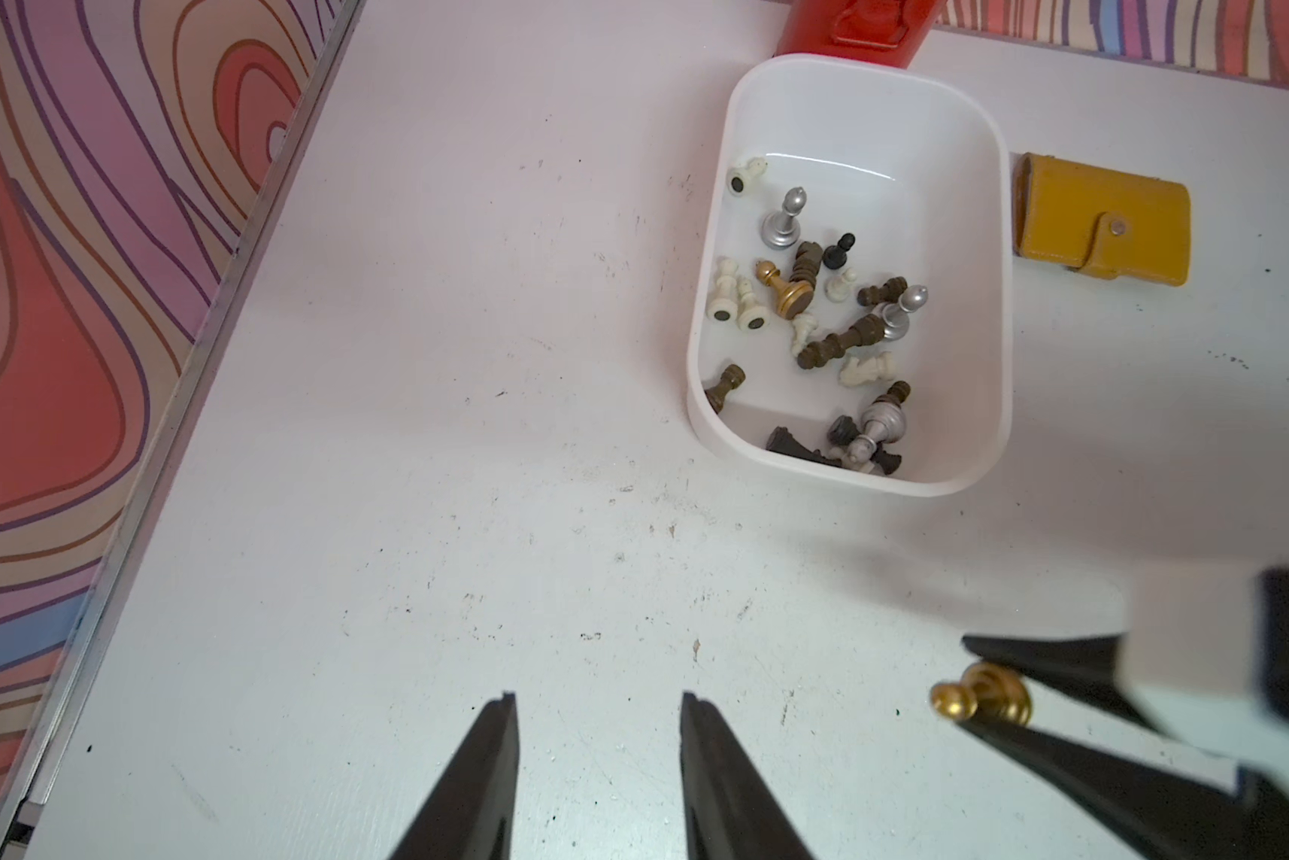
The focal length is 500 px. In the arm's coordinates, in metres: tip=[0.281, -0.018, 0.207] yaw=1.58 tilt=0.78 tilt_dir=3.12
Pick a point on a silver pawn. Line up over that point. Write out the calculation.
Silver pawn: pixel (780, 223)
Spot straight below the gripper: (586, 652)
Offset right in the image ≈ 0.130 m
Offset up in the image ≈ 0.251 m
Image right, in the arm's axes = (cos(yaw), sin(yaw)) = (cos(1.58), sin(1.58)) = (-0.009, 1.000)
Image up, in the arm's axes = (-sin(yaw), cos(yaw)) = (-1.000, -0.009)
Move = offset right × image right + offset up × image up = 0.130 × (-0.009, 1.000) + 0.251 × (-1.000, -0.009) = (-0.252, 0.128) m
New position = tip + move = (0.281, -0.018) + (-0.252, 0.128) = (0.029, 0.110) m
Length of the move = √((-0.252)² + 0.128²) = 0.283 m
Lined up to begin with (within 0.02 m)? 0.283 ≥ 0.02, so no
